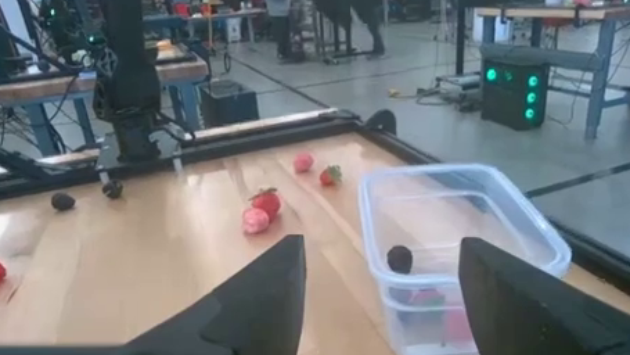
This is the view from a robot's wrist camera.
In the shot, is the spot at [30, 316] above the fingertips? no
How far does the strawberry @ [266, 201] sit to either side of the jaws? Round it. 9cm left
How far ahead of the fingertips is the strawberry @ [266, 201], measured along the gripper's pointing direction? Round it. 38cm
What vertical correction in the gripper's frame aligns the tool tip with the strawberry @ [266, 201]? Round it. 13cm down
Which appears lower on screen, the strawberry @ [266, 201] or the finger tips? the finger tips
